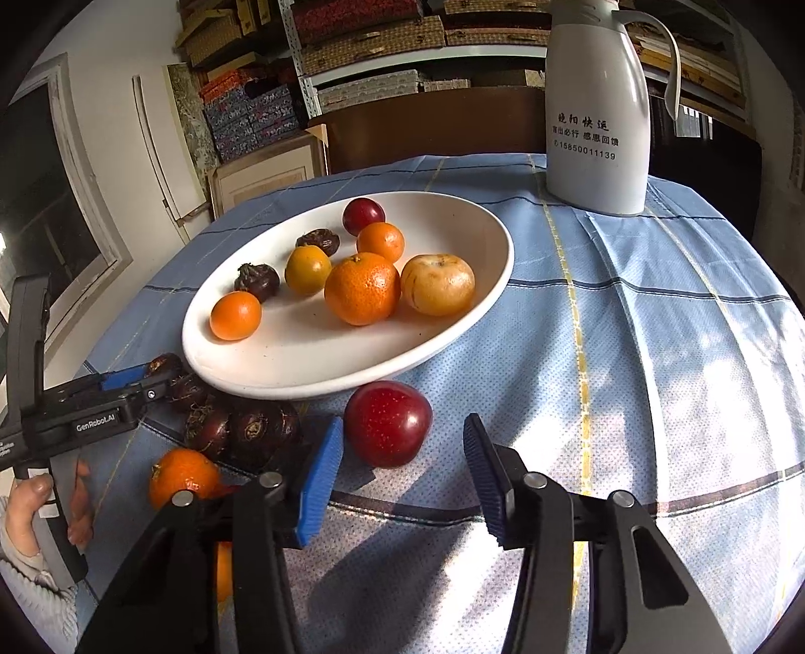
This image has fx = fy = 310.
Operator: In pixel coordinates where y counts downward from the top row, which of the white plastic jug at (596, 111) or the small orange mandarin at (184, 476) has the smaller y value?
(A) the small orange mandarin
(B) the white plastic jug
Robot: B
Operator: On the horizontal interval spanning the centers of the glossy red plum at (388, 424) and the small orange mandarin at (184, 476), which end, left or right, is the small orange mandarin at (184, 476) at?
(A) right
(B) left
Robot: B
Operator: To tow the white plastic jug at (596, 111) toward the nearer side edge of the picture, do you pull it right?
(A) no
(B) yes
Robot: B
Operator: When pixel columns are numbered from the left, which object has the smaller column index, the glossy red plum at (388, 424) or the white plastic jug at (596, 111)?
(A) the white plastic jug
(B) the glossy red plum
Robot: B
Operator: To stretch a string straight from the camera to one object, which needs the shorter string, the white plastic jug at (596, 111) or the small orange mandarin at (184, 476)?
(A) the white plastic jug
(B) the small orange mandarin
Robot: B
Operator: Would the white plastic jug at (596, 111) lead if the white plastic jug at (596, 111) and the small orange mandarin at (184, 476) got reeled in toward the camera together?
(A) no
(B) yes
Robot: A
